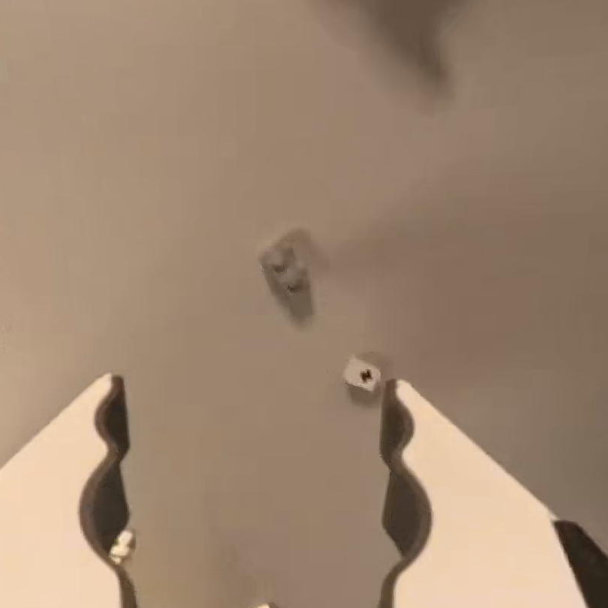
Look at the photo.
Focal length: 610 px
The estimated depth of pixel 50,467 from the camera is 10 cm.
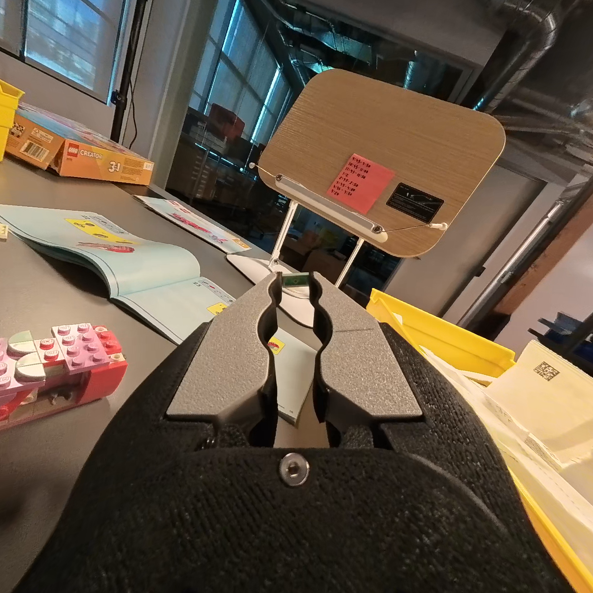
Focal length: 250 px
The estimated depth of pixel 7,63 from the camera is 200 cm.
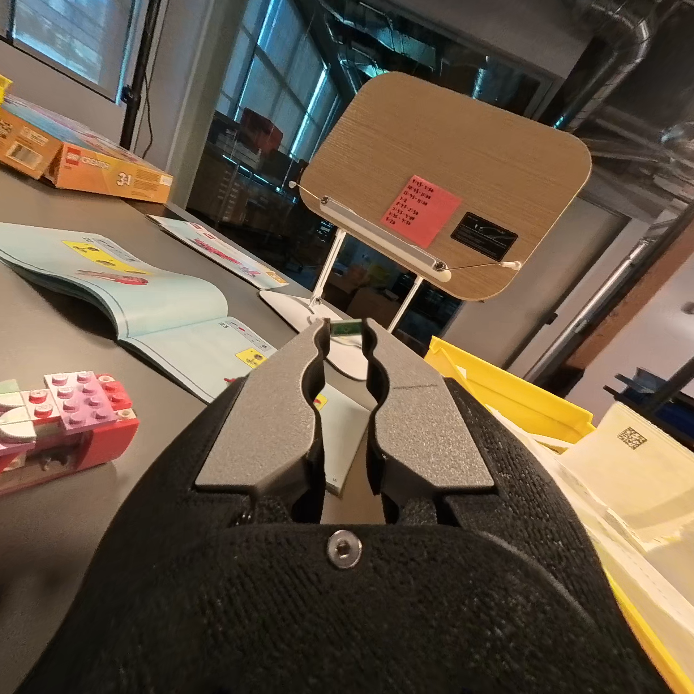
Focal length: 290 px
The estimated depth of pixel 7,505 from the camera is 11 cm.
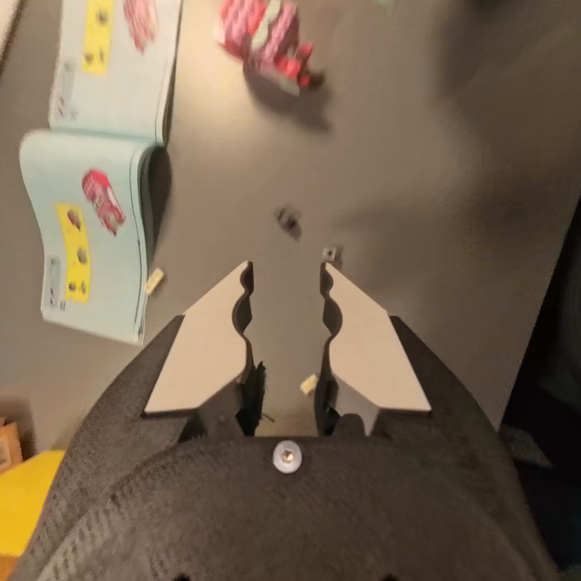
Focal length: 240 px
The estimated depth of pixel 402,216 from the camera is 18 cm.
